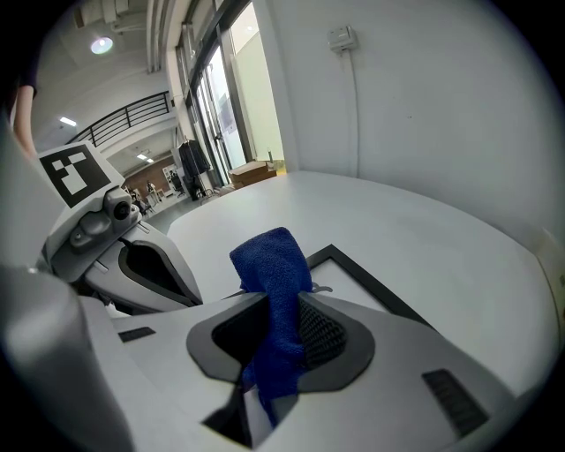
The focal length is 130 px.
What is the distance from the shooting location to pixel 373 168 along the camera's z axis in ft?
1.222

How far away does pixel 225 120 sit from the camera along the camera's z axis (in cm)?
136.5

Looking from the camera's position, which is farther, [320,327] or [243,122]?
[243,122]

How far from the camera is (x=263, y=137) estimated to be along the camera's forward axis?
43.95 inches

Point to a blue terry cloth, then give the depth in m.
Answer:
[270, 260], 0.113 m

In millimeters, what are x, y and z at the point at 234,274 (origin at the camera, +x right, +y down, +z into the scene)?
(-64, 63, 163)

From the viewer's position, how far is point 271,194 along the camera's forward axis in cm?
39.2

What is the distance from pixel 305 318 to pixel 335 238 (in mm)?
126

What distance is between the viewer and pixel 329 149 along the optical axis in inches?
18.31

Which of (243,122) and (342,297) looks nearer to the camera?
(342,297)

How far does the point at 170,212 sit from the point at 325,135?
4039 mm

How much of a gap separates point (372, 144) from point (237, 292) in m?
0.510

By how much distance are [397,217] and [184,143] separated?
3.036 meters

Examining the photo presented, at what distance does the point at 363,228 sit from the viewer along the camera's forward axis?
0.192 meters

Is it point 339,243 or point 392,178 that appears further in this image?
point 392,178

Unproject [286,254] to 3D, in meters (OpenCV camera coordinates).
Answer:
(0.002, 0.026, 0.118)

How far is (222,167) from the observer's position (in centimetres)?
221.3

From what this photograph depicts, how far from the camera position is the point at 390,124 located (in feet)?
0.870
